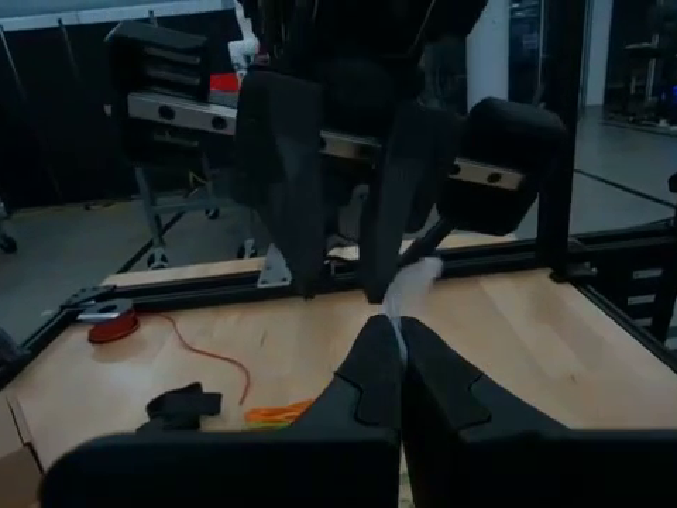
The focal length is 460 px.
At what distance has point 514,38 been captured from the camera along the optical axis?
4.389 m

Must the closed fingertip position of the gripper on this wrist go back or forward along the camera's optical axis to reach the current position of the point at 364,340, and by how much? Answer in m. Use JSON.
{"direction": "back", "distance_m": 0.019}

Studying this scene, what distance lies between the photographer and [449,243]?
2.538 feet

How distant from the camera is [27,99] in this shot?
3919 millimetres

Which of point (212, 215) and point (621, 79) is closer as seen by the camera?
point (212, 215)

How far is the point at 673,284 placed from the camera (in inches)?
26.20

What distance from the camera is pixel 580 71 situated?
21.94 inches

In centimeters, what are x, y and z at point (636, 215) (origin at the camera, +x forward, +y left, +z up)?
(268.2, -181.9, 23.7)

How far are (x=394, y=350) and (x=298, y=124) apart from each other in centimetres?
10.4

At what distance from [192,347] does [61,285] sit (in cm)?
260.6

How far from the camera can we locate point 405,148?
168mm

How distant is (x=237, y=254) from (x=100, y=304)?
225.0 cm

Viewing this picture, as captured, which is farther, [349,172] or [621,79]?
[621,79]

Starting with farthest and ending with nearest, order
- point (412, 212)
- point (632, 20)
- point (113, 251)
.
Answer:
point (632, 20) → point (113, 251) → point (412, 212)

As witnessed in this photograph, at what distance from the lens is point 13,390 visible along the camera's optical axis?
53.6 cm

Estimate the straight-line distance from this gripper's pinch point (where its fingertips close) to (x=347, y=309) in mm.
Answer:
517

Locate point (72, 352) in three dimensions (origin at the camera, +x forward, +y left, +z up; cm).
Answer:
(60.5, 34.5, -12.7)

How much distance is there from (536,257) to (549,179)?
4.63 inches

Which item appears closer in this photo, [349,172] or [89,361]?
[349,172]

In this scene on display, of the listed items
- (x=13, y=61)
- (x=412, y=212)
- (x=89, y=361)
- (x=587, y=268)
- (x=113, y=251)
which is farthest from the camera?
(x=13, y=61)

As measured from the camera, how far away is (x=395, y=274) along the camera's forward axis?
147mm

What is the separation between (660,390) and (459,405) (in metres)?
0.451

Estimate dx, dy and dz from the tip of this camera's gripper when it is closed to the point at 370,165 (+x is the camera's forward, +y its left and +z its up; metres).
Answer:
(0.091, 0.001, 0.059)

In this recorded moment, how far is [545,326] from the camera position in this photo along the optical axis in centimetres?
52.5

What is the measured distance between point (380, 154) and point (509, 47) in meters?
4.961

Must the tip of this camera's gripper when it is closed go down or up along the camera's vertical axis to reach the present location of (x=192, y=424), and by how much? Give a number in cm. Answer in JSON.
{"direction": "down", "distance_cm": 13.8}

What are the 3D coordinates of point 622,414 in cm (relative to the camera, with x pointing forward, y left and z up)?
(38.1, -24.7, -13.9)
